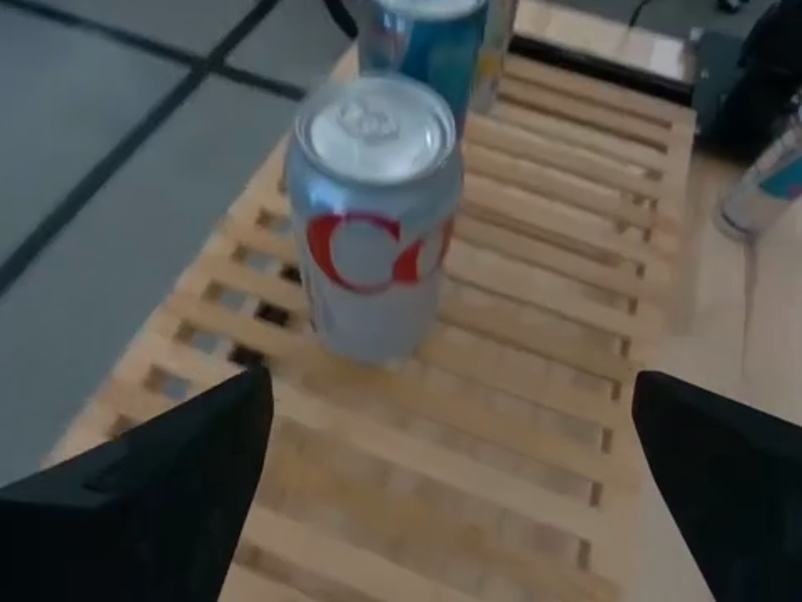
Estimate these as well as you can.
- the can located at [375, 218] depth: 0.176m.
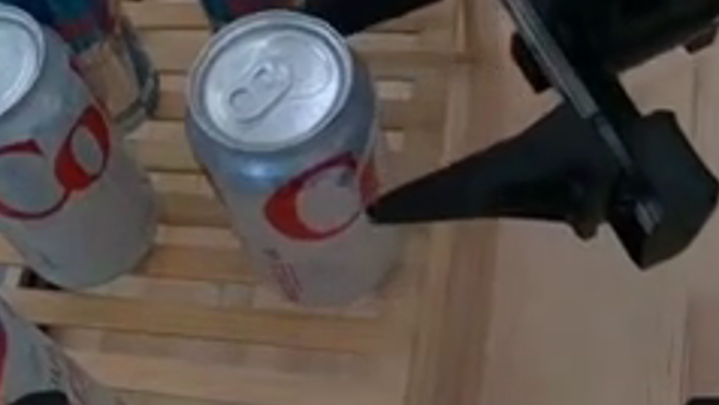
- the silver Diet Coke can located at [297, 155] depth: 0.305m.
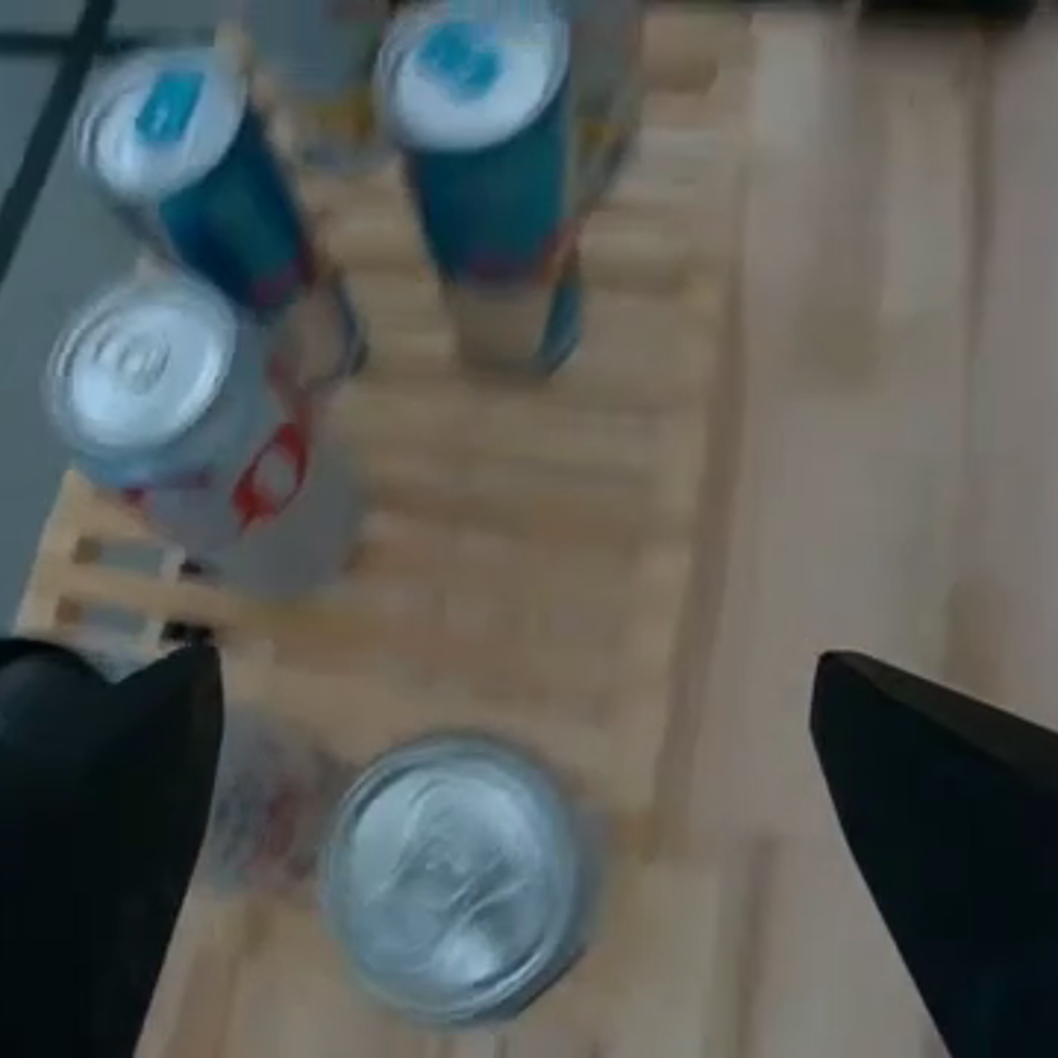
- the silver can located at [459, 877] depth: 0.198m.
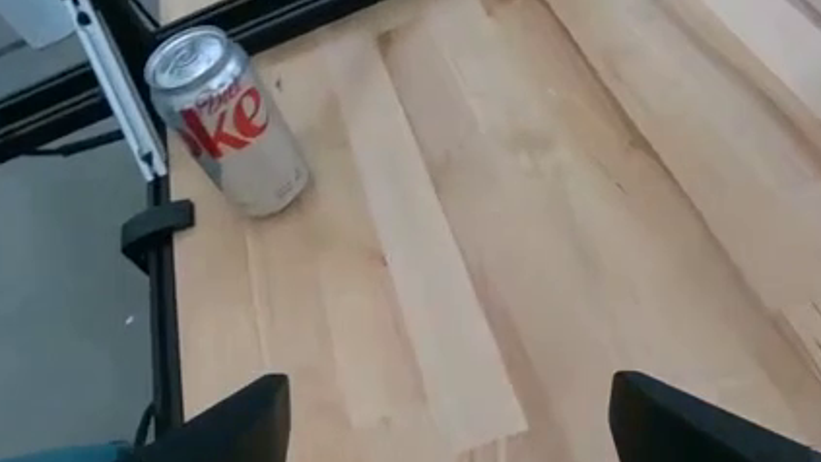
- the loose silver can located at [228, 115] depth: 0.380m.
